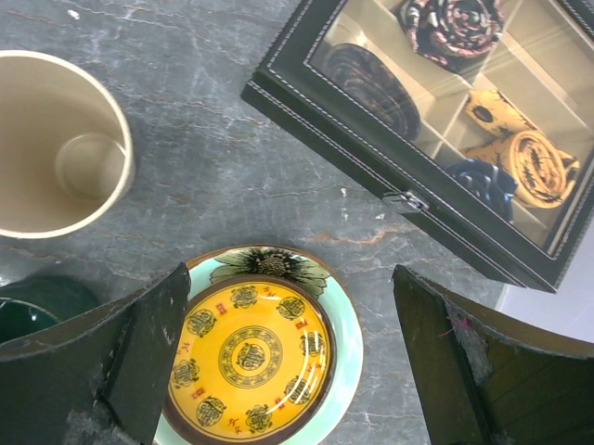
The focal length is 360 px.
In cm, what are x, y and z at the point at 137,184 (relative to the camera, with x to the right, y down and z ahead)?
(-13.1, -3.2, 30.0)

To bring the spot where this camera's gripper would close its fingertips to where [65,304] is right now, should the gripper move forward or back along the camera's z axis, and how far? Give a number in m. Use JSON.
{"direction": "forward", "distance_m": 0.088}

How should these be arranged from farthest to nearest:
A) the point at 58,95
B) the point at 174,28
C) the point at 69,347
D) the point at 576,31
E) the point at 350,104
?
1. the point at 576,31
2. the point at 174,28
3. the point at 350,104
4. the point at 58,95
5. the point at 69,347

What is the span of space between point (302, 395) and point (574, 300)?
0.314 m

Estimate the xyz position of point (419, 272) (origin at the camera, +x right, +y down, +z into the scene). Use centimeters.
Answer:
(13.1, 5.2, 38.5)

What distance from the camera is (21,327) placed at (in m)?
0.271

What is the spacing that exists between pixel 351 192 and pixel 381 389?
211mm

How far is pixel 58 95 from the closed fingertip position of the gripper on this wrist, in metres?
0.173

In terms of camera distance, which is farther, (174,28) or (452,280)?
(452,280)

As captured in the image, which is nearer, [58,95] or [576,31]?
[58,95]

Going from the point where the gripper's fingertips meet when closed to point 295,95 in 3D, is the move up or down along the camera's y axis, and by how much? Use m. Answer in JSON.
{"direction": "up", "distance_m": 0.112}

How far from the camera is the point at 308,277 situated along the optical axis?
1.043 feet

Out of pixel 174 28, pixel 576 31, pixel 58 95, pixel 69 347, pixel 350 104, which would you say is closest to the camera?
pixel 69 347

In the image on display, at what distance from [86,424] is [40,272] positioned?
0.851 feet

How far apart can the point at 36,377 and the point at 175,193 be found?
260 millimetres

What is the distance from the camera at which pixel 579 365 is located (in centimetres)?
5.2

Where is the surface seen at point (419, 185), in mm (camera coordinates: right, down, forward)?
(100, -30, 292)

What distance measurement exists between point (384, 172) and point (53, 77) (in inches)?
9.07

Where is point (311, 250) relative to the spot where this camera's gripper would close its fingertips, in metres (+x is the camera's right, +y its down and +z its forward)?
(0.017, 0.006, 0.199)

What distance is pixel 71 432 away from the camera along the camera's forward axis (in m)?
0.073

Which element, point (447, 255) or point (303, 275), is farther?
point (447, 255)

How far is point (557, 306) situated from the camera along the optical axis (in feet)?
1.323

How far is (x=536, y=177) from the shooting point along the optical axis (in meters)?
0.333

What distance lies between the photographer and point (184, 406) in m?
0.291

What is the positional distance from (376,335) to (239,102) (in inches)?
10.44

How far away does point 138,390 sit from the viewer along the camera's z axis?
0.101 m

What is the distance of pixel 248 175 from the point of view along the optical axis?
32.7 cm
